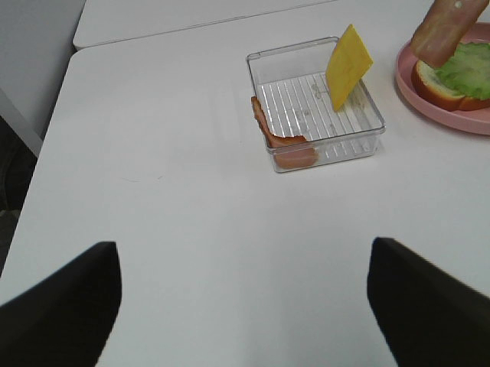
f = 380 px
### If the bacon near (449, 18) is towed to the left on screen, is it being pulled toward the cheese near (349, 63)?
yes

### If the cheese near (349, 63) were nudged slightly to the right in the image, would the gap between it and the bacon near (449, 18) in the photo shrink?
yes

